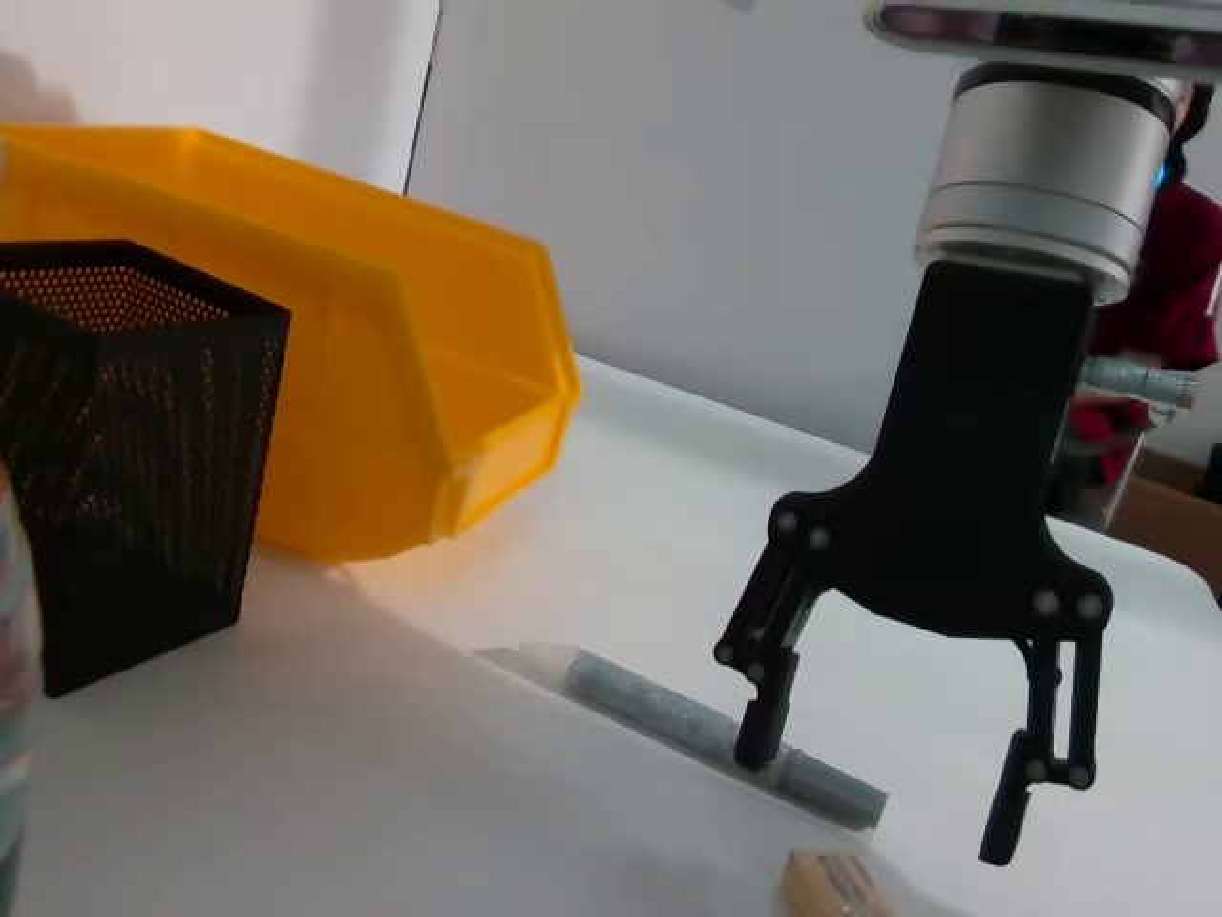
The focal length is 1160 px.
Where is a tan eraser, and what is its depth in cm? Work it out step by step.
Position in the image: (839, 883)
Edge pixels: (779, 883), (875, 883)
Span in the image = 875 - 779 = 96 px
Physical span ≈ 2.6 cm
Depth = focal length · physical span / span in the image = 1160 · 2.6 / 96 = 31.4 cm
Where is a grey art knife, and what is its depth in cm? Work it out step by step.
Position in the image: (669, 717)
Edge pixels: (520, 647), (879, 817)
Span in the image = √((879 - 520)² + (817 - 647)²) = 397 px
Physical span ≈ 13.5 cm
Depth = focal length · physical span / span in the image = 1160 · 13.5 / 397 = 39.4 cm
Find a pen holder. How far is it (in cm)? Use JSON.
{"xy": [115, 459], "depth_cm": 31.1}
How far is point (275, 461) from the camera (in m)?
0.427
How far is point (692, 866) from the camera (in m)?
0.331
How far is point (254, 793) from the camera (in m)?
0.312
